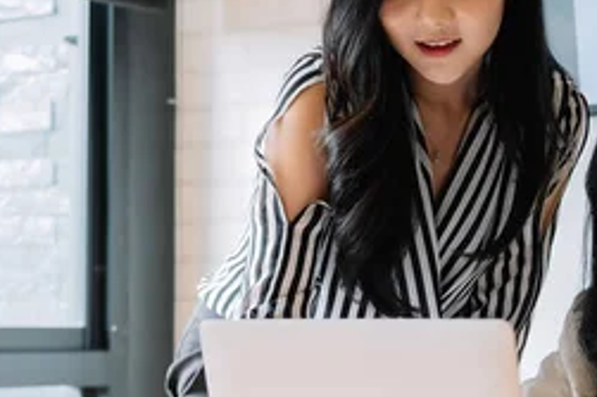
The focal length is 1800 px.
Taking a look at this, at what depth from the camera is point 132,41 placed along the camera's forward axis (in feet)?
12.8

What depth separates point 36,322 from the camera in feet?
12.3

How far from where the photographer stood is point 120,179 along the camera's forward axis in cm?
386

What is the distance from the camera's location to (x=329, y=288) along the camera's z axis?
2.10m

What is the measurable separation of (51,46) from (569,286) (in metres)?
1.28

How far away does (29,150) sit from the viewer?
12.3 feet

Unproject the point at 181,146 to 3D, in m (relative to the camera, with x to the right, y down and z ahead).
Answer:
(-0.25, -0.11, 3.93)

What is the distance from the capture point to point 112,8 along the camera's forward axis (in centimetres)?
389

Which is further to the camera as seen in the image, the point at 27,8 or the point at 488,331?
the point at 27,8

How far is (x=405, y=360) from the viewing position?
143cm

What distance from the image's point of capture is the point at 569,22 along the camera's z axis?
3121 millimetres

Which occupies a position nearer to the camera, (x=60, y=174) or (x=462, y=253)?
(x=462, y=253)

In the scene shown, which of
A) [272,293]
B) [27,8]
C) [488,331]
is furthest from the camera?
[27,8]

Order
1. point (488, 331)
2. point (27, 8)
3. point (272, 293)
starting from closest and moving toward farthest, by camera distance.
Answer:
point (488, 331) < point (272, 293) < point (27, 8)

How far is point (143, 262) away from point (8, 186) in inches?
14.2

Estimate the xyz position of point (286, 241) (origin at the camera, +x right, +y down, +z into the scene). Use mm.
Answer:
(-14, 49, 2056)

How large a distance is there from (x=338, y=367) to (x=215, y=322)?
0.41 ft

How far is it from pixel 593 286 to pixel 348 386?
0.71 meters

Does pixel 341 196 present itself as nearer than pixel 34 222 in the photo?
Yes

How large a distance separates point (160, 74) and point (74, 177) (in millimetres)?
294

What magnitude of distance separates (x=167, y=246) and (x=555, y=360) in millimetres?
1837

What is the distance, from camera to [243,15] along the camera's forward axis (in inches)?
151

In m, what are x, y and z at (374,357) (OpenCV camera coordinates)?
(0.06, 0.13, 1.45)
